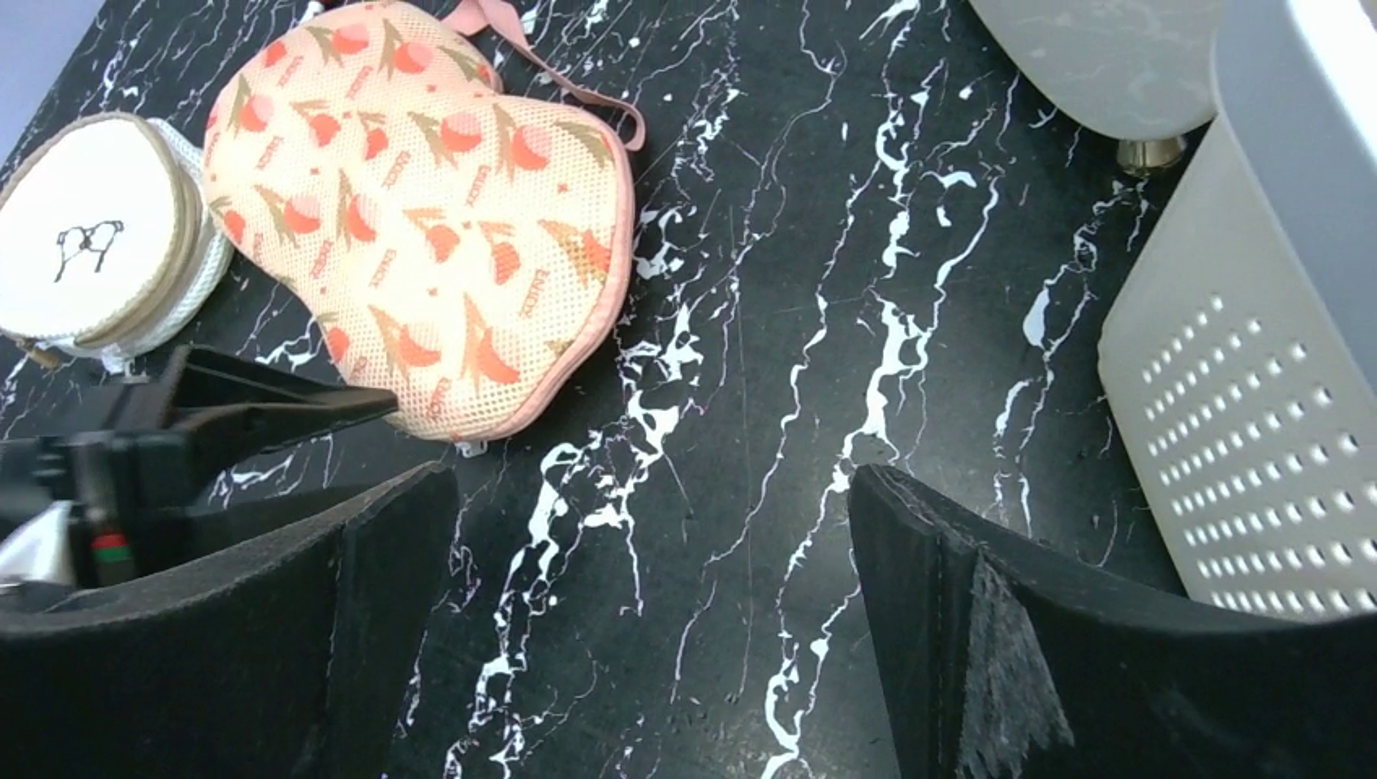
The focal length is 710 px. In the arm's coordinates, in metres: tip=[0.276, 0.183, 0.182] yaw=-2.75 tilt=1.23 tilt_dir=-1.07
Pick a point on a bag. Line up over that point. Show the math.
Bag: at (418, 193)
Going straight down, the gripper lands at: (783, 559)
Gap right in the picture ≈ -0.166 m
Gap up in the picture ≈ 0.183 m
Picture right, in the arm's axes = (cos(yaw), sin(yaw)) = (cos(-2.75), sin(-2.75)) = (-0.924, -0.382)
Picture up, in the arm's axes = (-sin(yaw), cos(yaw)) = (0.382, -0.924)
Move = gap right * picture right + gap up * picture up = -0.166 * (-0.924, -0.382) + 0.183 * (0.382, -0.924) = (0.223, -0.106) m
Target = tip + move = (0.276, 0.183) + (0.223, -0.106) = (0.499, 0.077) m
Distance to move = sqrt(0.223^2 + (-0.106)^2) = 0.247 m
Lined up before moving (within 0.02 m)? 0.247 >= 0.02, so no
